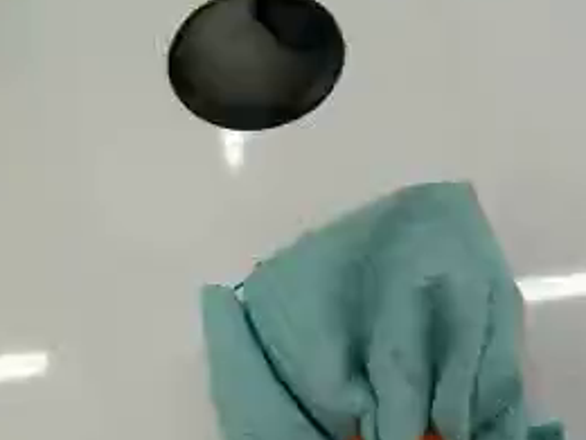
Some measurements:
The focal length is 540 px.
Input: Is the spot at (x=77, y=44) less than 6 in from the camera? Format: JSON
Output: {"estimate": false}
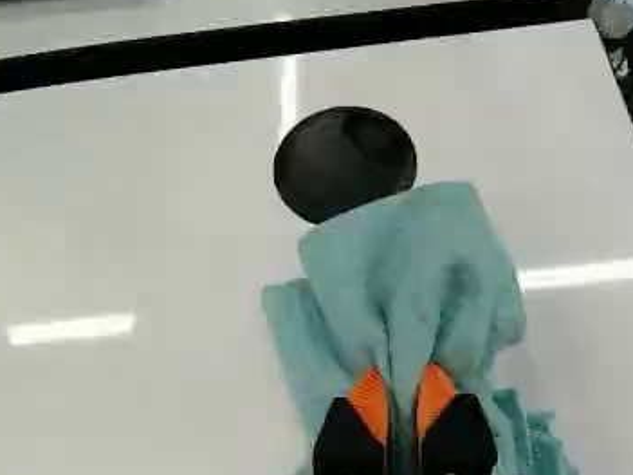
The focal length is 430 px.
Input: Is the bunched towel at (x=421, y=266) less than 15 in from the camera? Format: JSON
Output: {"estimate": true}
